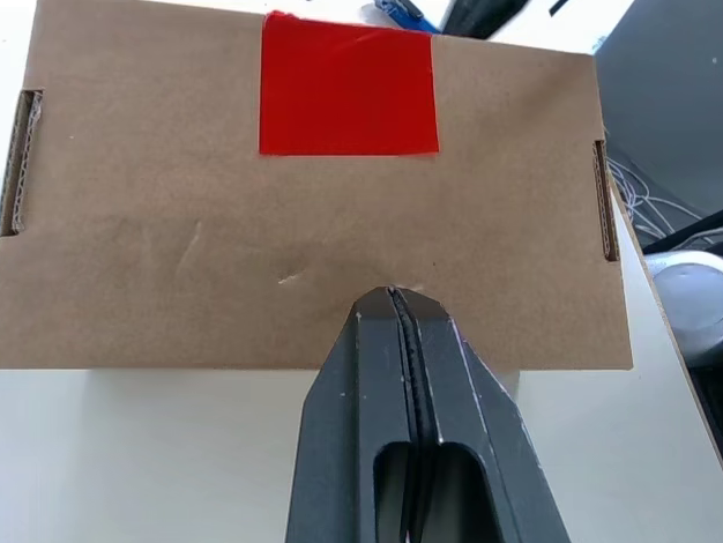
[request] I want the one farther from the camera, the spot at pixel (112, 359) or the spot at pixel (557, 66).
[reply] The spot at pixel (557, 66).
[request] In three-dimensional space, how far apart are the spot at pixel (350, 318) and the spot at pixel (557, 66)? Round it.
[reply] 10 cm.
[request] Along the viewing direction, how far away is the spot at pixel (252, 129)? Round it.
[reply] 11 cm.
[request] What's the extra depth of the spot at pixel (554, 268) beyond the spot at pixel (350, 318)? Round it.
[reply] 3 cm.
